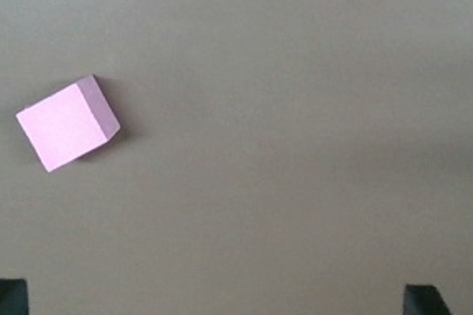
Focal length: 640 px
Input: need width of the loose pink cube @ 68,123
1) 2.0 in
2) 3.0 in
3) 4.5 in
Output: 2) 3.0 in
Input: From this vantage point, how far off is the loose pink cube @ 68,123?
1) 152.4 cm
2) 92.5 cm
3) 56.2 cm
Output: 3) 56.2 cm
